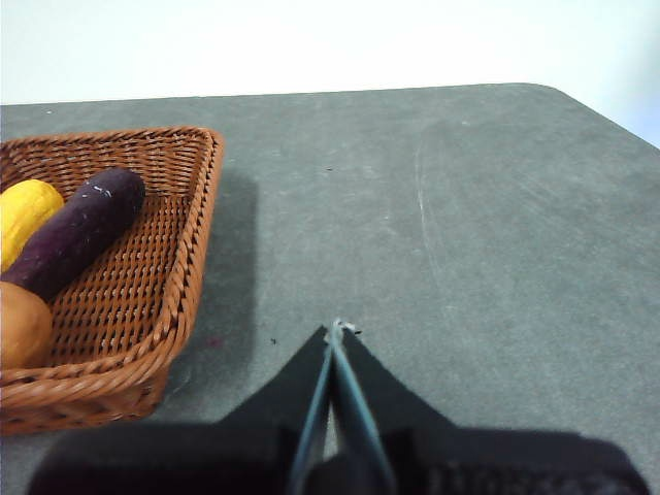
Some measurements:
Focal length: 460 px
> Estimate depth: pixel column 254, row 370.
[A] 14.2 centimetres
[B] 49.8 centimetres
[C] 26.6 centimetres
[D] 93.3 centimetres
C
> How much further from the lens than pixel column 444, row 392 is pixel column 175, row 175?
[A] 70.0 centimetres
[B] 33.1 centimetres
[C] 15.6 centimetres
C
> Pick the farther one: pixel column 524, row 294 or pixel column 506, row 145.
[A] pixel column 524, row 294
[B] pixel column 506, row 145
B
